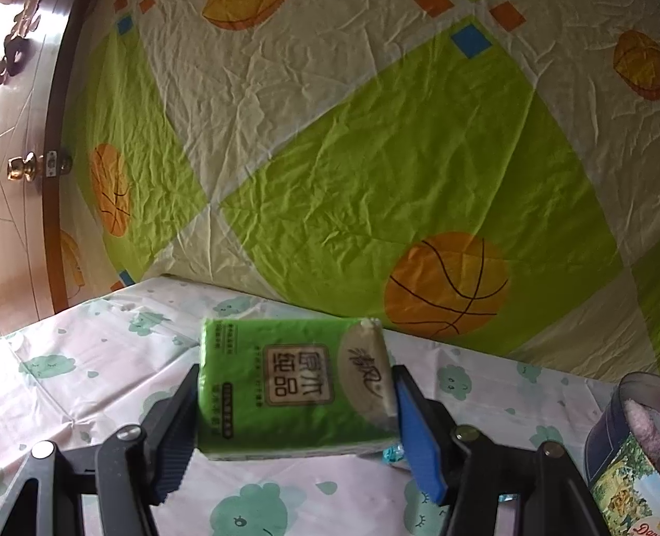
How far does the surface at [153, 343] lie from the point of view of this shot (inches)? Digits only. 11.8
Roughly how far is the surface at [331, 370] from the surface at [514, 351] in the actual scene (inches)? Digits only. 14.7
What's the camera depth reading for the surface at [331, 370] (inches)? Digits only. 4.0
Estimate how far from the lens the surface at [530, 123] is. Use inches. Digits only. 10.8
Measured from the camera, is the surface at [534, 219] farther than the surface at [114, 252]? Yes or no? no
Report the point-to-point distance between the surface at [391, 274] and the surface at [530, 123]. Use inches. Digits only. 9.6
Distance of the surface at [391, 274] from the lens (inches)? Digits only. 14.5
